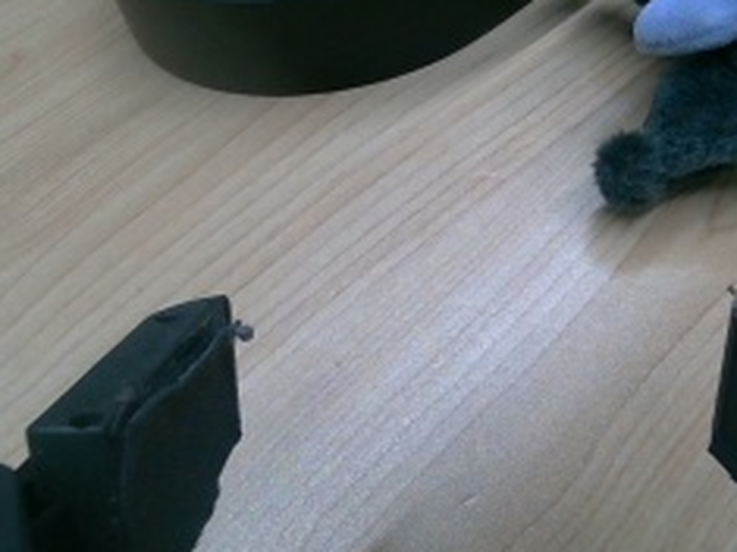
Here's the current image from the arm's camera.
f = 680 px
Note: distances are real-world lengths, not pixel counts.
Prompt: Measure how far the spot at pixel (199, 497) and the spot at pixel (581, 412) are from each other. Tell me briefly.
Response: Straight line: 7.8 cm.

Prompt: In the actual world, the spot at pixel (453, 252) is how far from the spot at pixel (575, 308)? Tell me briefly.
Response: About 3.2 cm apart.

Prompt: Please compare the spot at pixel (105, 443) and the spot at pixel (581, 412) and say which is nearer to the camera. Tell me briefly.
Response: That would be the spot at pixel (105, 443).

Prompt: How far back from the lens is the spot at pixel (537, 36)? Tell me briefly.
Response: Around 20.6 cm.

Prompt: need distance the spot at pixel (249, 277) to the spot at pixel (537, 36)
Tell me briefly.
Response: Around 11.5 cm, point to point.

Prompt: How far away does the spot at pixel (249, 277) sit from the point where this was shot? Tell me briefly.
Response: 16.9 cm.

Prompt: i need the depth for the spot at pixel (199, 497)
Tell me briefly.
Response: Its depth is about 8.7 cm.

